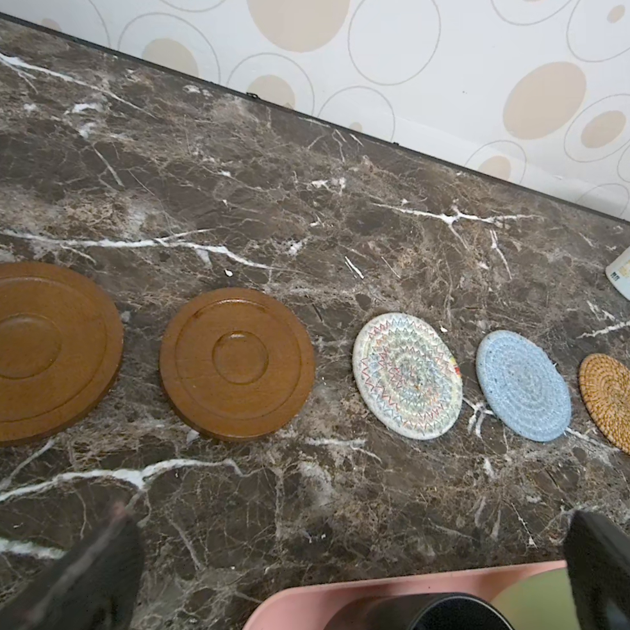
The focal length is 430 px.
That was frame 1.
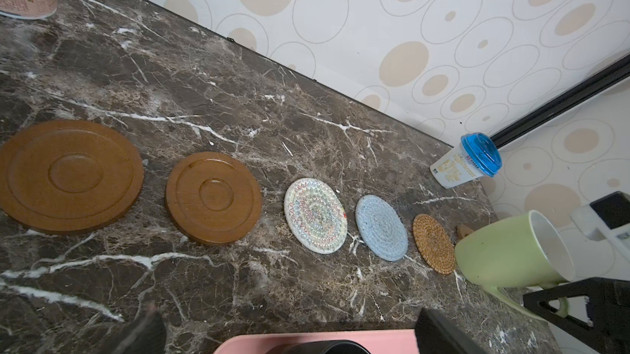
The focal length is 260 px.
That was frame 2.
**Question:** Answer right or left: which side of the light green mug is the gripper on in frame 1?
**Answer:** left

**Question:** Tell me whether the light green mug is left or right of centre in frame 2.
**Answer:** right

